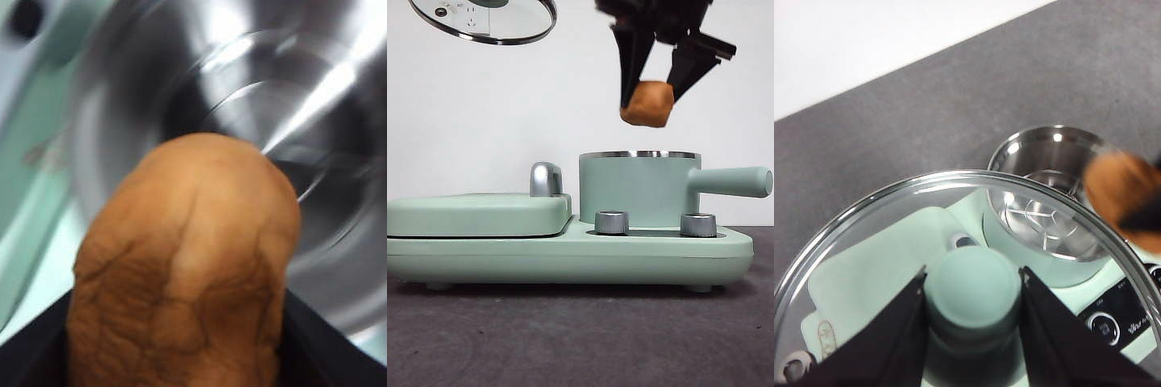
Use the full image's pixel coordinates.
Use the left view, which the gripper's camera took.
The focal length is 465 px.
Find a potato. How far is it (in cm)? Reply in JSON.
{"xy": [183, 291], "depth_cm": 8.3}
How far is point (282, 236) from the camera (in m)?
0.094
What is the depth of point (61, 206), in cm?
26.3
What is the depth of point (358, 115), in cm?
20.5
